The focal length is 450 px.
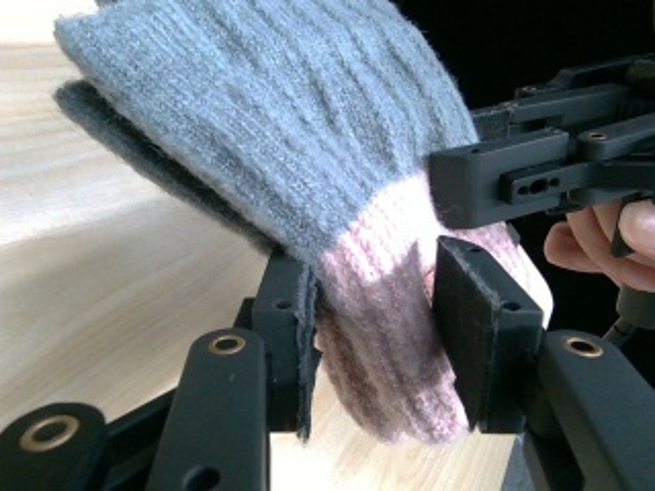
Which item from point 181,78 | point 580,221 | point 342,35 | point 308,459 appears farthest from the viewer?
point 308,459

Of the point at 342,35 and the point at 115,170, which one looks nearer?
the point at 342,35

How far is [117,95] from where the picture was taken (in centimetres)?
7.7

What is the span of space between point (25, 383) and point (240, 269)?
103 mm

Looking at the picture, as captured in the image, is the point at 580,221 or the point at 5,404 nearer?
the point at 5,404

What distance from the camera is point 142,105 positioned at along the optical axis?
0.078 meters

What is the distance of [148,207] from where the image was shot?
21.2cm

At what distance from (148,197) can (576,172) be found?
181 millimetres

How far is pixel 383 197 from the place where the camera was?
0.347 ft

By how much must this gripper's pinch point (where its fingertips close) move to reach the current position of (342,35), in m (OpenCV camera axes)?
(-0.008, -0.068, 0.015)

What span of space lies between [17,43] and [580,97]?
0.796ft

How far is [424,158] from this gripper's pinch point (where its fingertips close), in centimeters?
4.2

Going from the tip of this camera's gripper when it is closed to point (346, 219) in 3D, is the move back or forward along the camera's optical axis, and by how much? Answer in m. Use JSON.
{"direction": "back", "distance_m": 0.019}

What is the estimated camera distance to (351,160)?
10.5 centimetres

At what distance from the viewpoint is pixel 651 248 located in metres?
0.139

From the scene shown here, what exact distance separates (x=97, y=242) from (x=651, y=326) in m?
0.241

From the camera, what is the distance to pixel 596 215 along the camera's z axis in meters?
0.175

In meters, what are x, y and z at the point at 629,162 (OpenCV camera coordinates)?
(0.082, -0.023, 0.118)

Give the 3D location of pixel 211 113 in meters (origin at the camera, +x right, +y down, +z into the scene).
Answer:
(-0.022, -0.025, 0.084)

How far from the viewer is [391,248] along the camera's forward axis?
0.323 ft

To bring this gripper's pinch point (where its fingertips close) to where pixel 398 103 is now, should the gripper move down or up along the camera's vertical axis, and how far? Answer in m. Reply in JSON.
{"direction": "up", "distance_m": 0.049}

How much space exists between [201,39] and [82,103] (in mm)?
27

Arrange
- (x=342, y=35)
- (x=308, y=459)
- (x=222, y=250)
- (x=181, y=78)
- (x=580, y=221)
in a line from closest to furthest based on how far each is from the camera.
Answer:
(x=181, y=78), (x=342, y=35), (x=580, y=221), (x=308, y=459), (x=222, y=250)

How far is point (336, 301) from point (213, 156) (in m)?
0.036

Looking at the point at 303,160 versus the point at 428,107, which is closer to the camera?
the point at 303,160

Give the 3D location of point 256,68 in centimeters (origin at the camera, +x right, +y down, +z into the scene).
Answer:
(-1.6, -3.9, 9.9)

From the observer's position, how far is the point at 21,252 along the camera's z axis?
0.170 m
